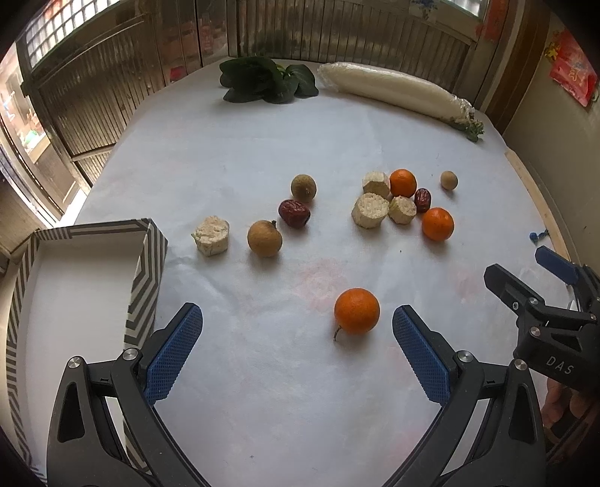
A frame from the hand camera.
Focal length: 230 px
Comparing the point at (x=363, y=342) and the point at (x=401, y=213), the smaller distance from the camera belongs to the point at (x=363, y=342).
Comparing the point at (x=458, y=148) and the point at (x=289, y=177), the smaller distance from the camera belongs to the point at (x=289, y=177).
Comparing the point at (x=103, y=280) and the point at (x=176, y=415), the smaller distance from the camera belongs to the point at (x=176, y=415).
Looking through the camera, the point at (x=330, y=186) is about 22.5 centimeters away.
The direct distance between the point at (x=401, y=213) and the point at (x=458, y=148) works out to 24.2 centimeters.
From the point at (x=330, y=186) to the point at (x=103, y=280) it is 24.2 centimeters.
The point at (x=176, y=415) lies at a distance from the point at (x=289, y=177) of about 23.6 centimeters.
